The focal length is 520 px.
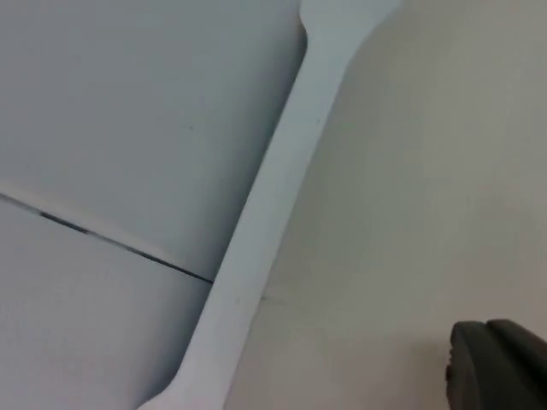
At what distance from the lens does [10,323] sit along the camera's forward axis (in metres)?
0.333

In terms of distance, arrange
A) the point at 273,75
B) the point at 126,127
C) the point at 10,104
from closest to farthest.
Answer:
the point at 10,104 → the point at 126,127 → the point at 273,75

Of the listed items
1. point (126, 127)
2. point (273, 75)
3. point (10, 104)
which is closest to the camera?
point (10, 104)

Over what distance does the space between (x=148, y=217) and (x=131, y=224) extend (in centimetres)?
1.9

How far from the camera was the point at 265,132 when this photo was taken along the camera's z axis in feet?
1.735

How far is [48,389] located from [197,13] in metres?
0.297

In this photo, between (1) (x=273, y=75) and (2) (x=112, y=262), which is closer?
(2) (x=112, y=262)

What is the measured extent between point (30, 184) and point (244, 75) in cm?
23.3

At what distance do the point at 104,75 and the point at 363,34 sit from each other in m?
0.260

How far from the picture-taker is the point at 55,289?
0.358 metres

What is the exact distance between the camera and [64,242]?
356 mm

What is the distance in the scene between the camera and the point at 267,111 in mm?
531

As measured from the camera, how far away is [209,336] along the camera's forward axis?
459 mm

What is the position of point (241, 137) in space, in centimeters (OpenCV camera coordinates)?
(-3.5, -7.5, 51.4)

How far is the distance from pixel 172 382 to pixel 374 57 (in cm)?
34.3

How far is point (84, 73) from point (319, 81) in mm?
236

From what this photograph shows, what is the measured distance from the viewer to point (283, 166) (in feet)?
1.584

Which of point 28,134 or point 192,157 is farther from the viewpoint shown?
point 192,157

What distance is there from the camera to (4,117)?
29.3 cm

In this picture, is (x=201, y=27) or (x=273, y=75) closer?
(x=201, y=27)

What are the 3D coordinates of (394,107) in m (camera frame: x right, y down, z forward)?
(0.102, -0.094, 0.459)

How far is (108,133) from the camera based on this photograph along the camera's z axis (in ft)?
1.189

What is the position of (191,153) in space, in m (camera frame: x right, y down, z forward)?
(-0.073, -0.052, 0.449)
